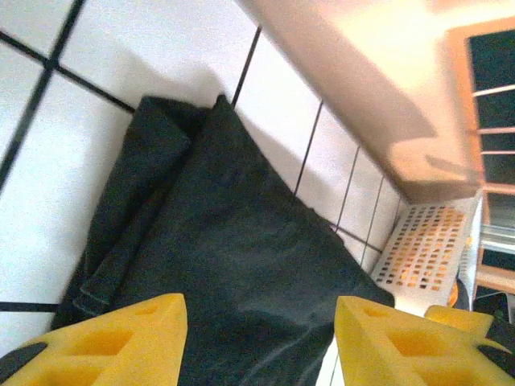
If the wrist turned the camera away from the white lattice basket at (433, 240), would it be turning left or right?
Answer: left
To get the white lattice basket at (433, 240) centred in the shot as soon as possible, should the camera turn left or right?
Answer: right
